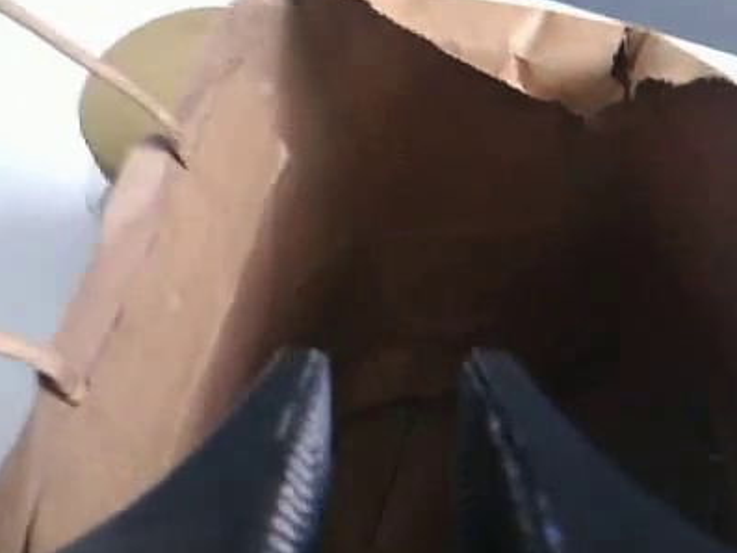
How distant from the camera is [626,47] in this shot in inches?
9.45

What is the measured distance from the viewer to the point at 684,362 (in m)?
0.343

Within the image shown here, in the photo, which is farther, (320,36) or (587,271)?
(587,271)

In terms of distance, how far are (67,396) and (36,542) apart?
29mm

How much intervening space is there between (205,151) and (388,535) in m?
0.233

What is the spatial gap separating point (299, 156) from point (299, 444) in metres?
0.200

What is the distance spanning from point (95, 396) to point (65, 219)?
1.138ft

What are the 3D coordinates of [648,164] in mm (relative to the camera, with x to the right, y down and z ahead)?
(79, -32, 257)

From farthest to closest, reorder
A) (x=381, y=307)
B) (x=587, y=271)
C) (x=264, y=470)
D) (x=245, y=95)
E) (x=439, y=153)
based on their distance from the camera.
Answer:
1. (x=381, y=307)
2. (x=587, y=271)
3. (x=439, y=153)
4. (x=245, y=95)
5. (x=264, y=470)

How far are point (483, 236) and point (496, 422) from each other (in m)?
0.246

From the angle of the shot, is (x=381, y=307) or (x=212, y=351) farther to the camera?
(x=381, y=307)

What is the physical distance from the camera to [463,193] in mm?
318

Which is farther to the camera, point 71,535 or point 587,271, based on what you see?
point 587,271

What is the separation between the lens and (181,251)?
0.236 m

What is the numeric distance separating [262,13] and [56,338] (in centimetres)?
10.9

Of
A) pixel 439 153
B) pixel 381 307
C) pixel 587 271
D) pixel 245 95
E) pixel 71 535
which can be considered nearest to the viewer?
pixel 71 535

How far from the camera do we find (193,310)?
0.807 ft

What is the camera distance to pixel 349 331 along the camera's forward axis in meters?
0.387

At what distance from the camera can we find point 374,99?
28.0cm

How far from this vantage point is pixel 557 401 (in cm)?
41.8

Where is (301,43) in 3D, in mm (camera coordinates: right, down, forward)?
(-20, -69, 265)

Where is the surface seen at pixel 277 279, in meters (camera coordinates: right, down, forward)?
(-0.030, 0.001, 0.307)

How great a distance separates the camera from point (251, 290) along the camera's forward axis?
0.923 feet
